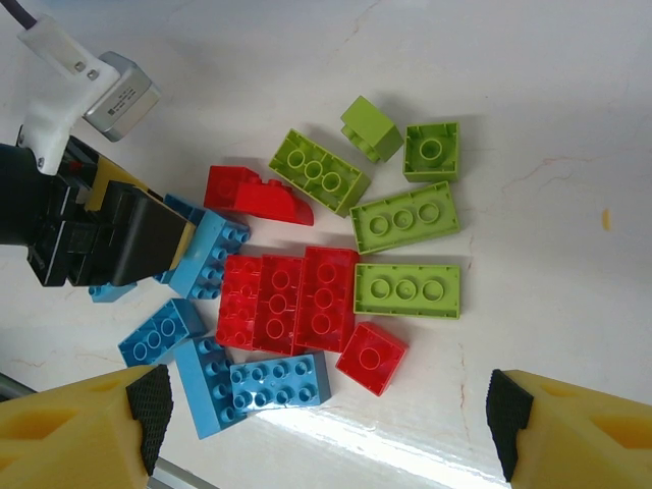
Prompt: Suppose each object is pasted where the other one was. Is the small blue brick at pixel (175,323) now to the right or left of the lime green brick at pixel (370,129)?
Response: Right.

Prompt: If the lime green brick at pixel (370,129) slides left in the image, does the sideways gap between it and the small blue brick at pixel (175,323) get smaller?
Response: Yes.

Prompt: If this image loads line by line from the top down, which of the lime green brick at pixel (370,129) or the small blue brick at pixel (175,323) appears on screen first?
Response: The lime green brick.

